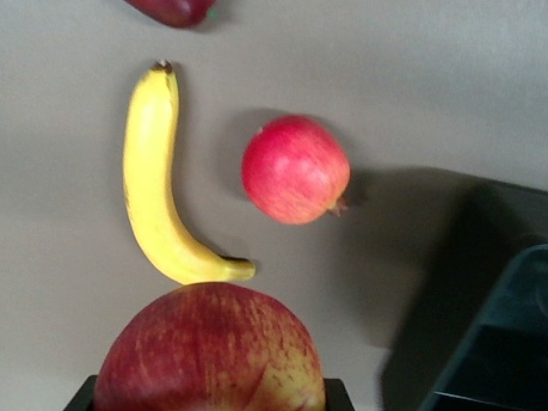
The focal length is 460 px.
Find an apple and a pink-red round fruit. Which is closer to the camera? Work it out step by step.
Apple: at (209, 391), depth ≈ 12.5 cm
Pink-red round fruit: at (296, 171), depth ≈ 31.1 cm
Comparison: 12.5 < 31.1
Closer: apple
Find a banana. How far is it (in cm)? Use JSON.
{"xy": [172, 249], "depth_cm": 37.7}
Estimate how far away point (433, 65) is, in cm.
34.8
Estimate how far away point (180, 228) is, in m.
0.38
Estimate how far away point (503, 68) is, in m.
0.35
